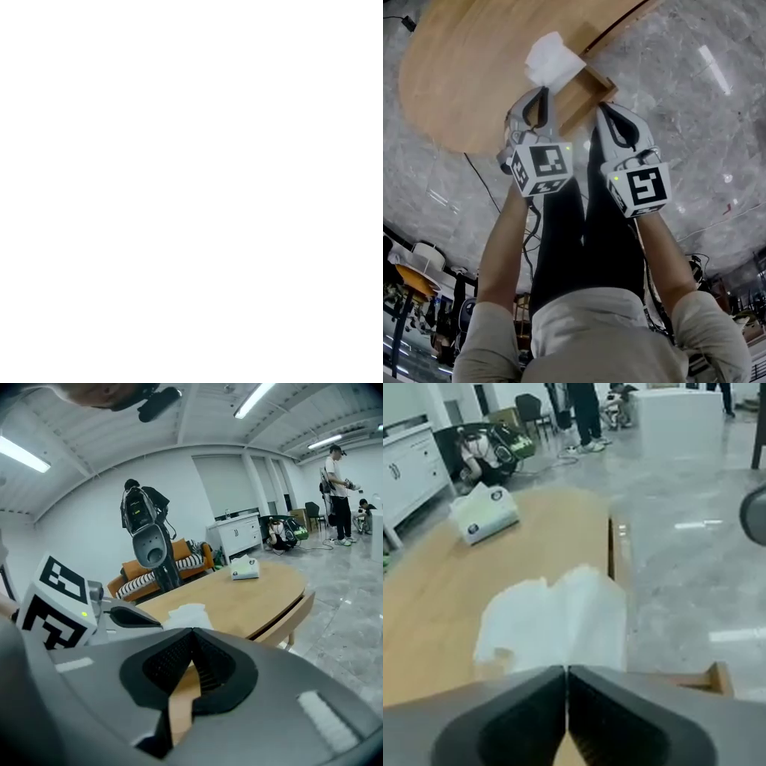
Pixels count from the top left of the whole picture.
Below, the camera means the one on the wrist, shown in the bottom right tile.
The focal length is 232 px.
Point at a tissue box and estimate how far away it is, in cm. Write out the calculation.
Location: (487, 516)
Opposite edges: (456, 524), (512, 496)
Apparent span = sqrt((512 - 456)**2 + (524 - 496)**2) = 63 px
True span ~ 13.5 cm
Distance from the camera = focal length * true span / apparent span = 232 * 13.5 / 63 = 49.7 cm
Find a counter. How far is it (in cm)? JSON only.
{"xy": [692, 411], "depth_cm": 162.2}
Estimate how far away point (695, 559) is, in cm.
89.4
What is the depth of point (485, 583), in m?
0.372
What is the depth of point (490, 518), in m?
0.474
